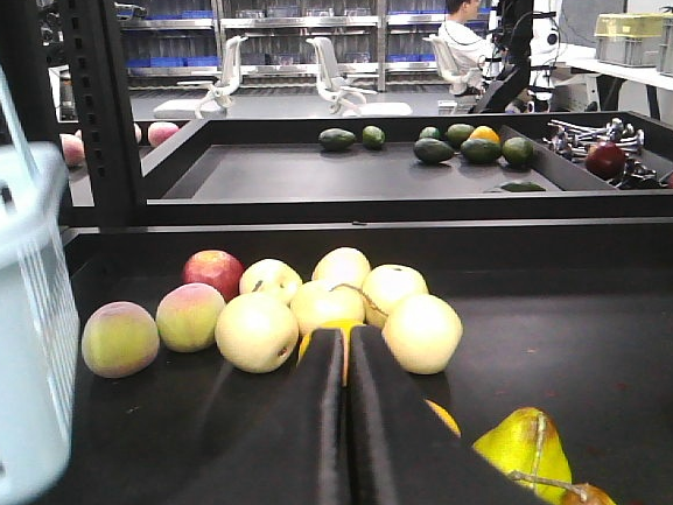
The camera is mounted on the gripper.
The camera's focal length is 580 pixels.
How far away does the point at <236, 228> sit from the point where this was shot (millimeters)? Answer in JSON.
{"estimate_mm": 826}
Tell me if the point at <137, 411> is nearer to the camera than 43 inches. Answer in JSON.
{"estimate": true}
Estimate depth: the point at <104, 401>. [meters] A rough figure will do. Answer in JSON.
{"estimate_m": 0.58}
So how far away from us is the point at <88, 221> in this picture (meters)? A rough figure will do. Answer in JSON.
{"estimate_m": 0.92}
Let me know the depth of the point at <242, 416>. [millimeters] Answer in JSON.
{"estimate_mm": 554}
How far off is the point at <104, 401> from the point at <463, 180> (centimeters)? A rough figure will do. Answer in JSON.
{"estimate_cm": 87}
